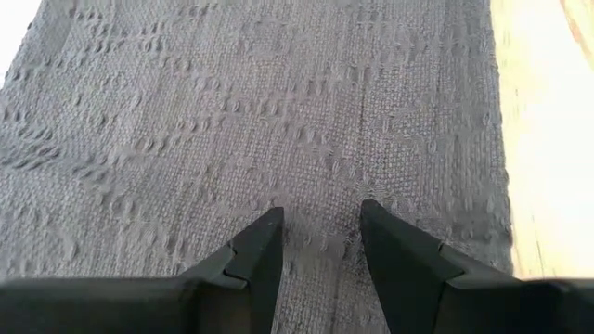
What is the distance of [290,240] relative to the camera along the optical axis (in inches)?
4.31

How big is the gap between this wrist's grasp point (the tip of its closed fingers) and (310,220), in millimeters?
6

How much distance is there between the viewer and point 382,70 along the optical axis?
0.126 metres

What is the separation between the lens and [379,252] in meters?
0.090

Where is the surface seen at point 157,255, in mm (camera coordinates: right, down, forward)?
(-53, 32, 112)

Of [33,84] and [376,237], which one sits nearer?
[376,237]

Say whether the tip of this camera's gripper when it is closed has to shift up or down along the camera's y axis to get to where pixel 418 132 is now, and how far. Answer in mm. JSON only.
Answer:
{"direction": "up", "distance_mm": 34}

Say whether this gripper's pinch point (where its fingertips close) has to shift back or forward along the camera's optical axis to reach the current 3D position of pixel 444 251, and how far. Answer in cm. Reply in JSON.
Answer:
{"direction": "back", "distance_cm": 3.9}

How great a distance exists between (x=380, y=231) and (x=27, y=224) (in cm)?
13.5

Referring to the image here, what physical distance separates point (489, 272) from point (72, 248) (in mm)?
138

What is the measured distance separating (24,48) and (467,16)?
207 mm

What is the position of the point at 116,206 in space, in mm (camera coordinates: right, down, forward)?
(-72, 14, 117)

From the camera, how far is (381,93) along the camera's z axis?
122mm

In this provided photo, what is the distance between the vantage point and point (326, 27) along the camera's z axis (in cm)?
13.5

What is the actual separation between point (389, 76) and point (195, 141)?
85 millimetres

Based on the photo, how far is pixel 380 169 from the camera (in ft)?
0.371

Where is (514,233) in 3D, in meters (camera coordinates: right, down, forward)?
(0.077, 0.023, 0.107)

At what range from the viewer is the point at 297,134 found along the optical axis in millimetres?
120

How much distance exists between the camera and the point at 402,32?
0.131 meters

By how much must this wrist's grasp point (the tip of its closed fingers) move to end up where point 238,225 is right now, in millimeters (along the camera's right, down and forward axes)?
(-33, 2, 3)

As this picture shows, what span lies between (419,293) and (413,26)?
114mm

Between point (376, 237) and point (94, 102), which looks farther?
point (94, 102)

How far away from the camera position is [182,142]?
123 mm

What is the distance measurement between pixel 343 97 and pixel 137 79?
0.092 metres
